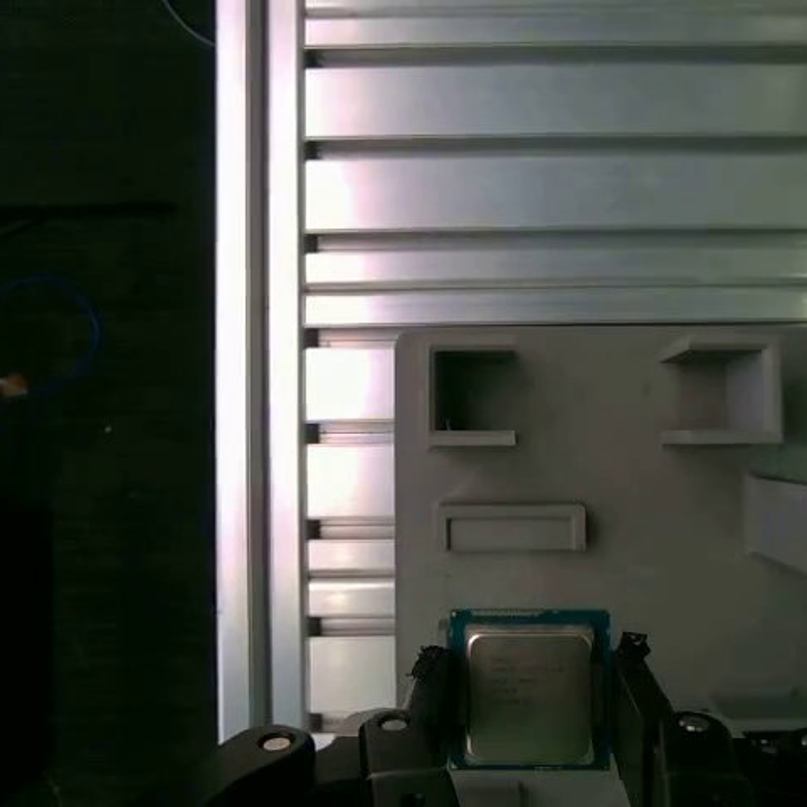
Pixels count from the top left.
Tell me if the chip is wider than 6.4 cm. (yes/no)
no

